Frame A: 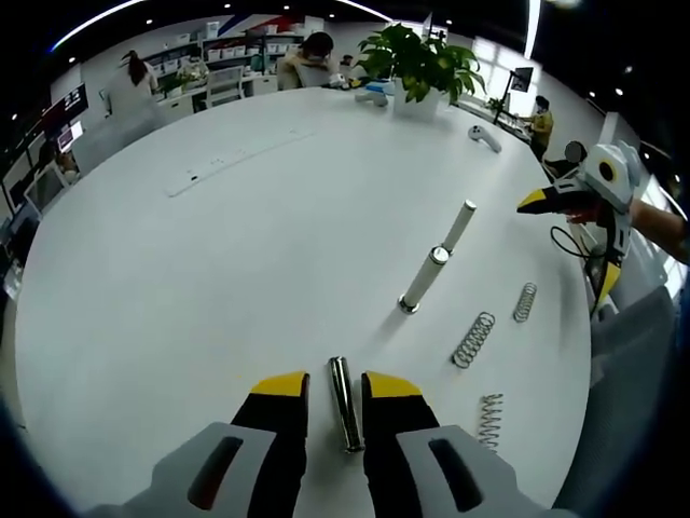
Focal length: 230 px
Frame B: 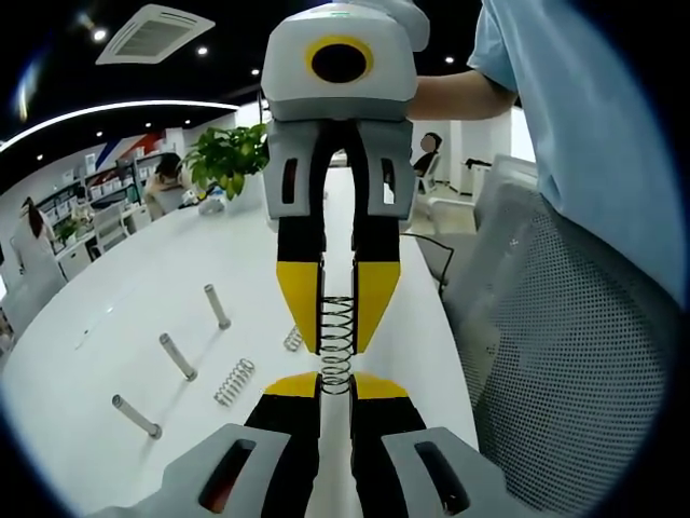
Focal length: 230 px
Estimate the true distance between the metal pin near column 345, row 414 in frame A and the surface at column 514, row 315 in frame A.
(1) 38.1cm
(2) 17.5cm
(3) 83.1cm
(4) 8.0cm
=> (2) 17.5cm
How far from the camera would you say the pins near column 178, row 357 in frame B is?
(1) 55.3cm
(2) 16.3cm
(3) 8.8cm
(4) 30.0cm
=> (2) 16.3cm
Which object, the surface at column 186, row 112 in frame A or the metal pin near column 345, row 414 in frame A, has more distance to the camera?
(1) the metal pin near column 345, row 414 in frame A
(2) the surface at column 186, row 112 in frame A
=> (2) the surface at column 186, row 112 in frame A
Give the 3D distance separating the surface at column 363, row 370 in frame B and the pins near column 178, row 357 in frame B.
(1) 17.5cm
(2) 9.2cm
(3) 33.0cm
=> (1) 17.5cm
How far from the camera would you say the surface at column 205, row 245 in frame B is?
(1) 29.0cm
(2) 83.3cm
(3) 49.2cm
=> (3) 49.2cm
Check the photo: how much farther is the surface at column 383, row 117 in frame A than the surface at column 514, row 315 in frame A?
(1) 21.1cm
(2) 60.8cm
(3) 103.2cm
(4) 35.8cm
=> (4) 35.8cm
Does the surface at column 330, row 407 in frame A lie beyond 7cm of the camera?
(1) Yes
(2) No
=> (1) Yes
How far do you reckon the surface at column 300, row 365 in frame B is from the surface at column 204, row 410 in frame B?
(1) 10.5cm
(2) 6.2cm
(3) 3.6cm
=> (1) 10.5cm
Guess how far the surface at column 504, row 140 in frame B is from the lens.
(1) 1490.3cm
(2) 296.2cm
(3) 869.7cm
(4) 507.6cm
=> (2) 296.2cm
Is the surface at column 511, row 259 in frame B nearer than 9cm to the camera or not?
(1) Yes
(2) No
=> (2) No
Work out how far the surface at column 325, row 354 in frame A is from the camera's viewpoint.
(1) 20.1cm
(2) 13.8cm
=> (2) 13.8cm
